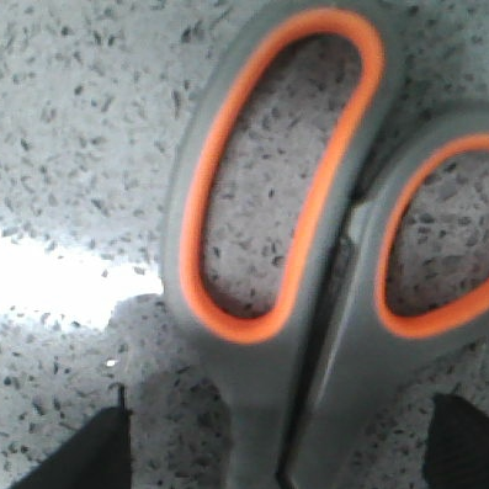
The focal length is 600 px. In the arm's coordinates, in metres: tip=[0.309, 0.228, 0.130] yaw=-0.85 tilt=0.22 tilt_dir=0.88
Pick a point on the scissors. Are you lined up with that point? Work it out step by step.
Scissors: pixel (301, 409)
Spot straight below the gripper: (287, 435)
Gap right in the picture ~ 0.003 m
Gap up in the picture ~ 0.004 m
Picture right, in the arm's axes = (cos(yaw), sin(yaw)) = (cos(-0.85), sin(-0.85)) = (0.660, -0.751)
Picture up, in the arm's axes = (-sin(yaw), cos(yaw)) = (0.751, 0.660)
Move = gap right * picture right + gap up * picture up = 0.003 * (0.660, -0.751) + 0.004 * (0.751, 0.660) = (0.005, 0.000) m
Target = tip + move = (0.309, 0.228) + (0.005, 0.000) = (0.314, 0.228) m
Length of the move = sqrt(0.005**2 + 0.000**2) = 0.005 m
Lined up (within 0.02 m)? 0.005 < 0.02, so yes
